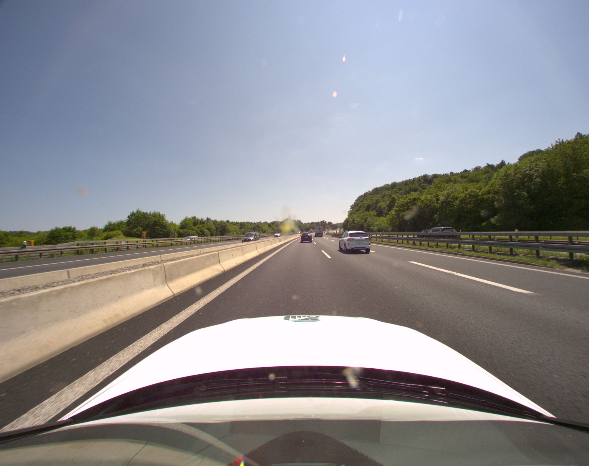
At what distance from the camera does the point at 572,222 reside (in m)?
36.0

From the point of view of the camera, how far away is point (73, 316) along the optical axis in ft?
10.5

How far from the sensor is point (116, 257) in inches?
655

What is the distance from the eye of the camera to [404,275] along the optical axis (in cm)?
766

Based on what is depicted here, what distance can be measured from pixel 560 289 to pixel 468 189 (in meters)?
62.4

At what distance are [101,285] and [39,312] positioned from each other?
0.92 metres

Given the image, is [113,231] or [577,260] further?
[113,231]

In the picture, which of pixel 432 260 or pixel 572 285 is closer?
pixel 572 285

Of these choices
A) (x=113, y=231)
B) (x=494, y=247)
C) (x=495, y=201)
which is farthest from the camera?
(x=113, y=231)

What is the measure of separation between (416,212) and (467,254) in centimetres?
6479

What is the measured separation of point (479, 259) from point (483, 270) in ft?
14.0

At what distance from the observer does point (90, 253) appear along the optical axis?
65.5 ft

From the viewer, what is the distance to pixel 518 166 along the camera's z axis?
43.2 meters

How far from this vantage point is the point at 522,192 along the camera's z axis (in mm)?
39648

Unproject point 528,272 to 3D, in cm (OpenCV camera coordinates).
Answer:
(845, 145, 808)

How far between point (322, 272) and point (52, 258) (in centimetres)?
2032

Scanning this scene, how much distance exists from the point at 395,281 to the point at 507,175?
5345cm

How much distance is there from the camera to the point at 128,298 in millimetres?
4213

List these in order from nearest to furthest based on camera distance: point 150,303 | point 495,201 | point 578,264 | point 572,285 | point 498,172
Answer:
point 150,303 → point 572,285 → point 578,264 → point 495,201 → point 498,172

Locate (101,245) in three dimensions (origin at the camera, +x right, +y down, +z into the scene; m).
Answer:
(-19.94, 1.38, 22.24)

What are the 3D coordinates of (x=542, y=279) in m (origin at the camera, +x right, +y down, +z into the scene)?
(7.52, 1.46, 6.79)

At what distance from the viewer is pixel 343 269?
892cm

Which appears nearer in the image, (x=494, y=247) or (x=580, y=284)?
(x=580, y=284)
